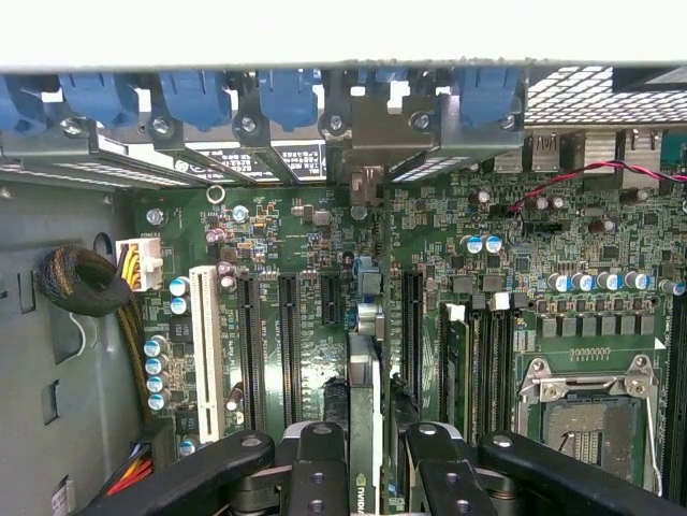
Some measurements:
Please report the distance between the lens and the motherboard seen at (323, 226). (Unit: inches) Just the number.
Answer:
8.3
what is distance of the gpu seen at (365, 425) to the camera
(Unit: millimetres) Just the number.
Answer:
147
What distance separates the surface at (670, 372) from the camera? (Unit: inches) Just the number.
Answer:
8.8
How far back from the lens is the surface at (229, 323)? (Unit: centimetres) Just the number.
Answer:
21.2
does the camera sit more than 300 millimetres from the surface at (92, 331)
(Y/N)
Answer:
N
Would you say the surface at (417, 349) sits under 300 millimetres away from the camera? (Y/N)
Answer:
Y
